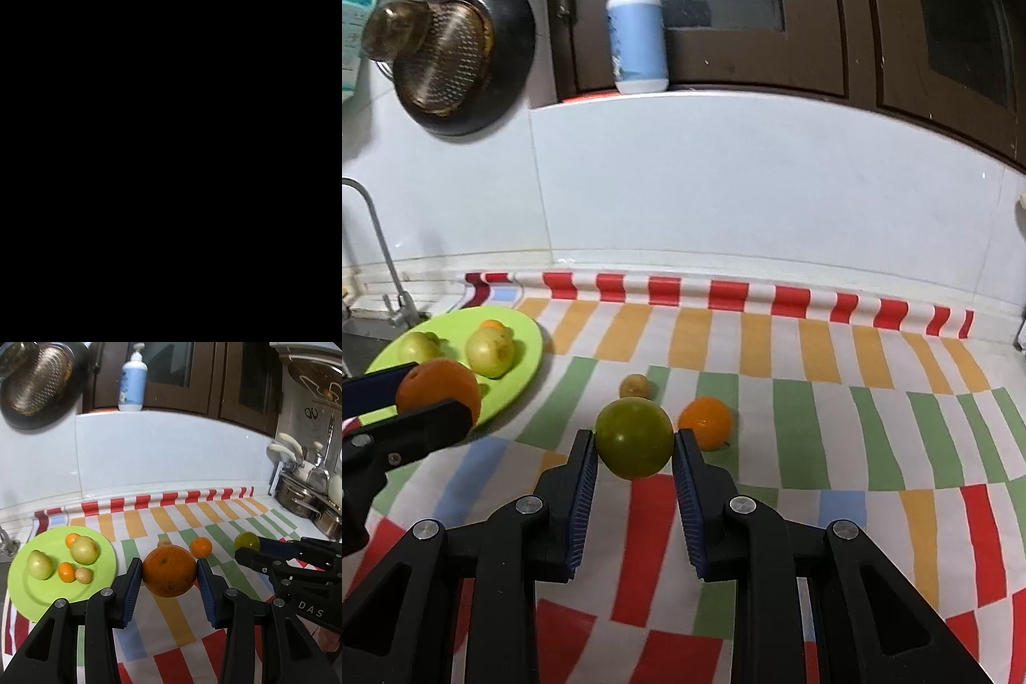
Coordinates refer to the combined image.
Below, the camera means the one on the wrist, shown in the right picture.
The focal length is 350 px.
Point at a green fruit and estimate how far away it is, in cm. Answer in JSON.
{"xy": [633, 437], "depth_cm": 10.9}
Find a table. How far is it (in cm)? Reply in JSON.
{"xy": [828, 409], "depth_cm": 26.6}
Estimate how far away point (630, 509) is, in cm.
21.6
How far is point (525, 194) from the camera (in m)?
0.395
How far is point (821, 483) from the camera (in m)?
0.211
